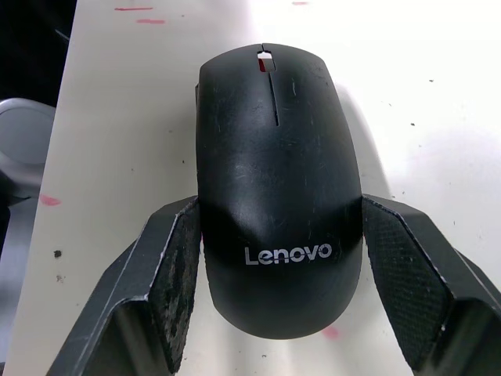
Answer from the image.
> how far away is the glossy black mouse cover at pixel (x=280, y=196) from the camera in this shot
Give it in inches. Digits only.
3.4
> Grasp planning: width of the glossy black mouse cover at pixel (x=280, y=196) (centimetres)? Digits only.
5.2
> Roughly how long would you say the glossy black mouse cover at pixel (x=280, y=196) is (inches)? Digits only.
4.0
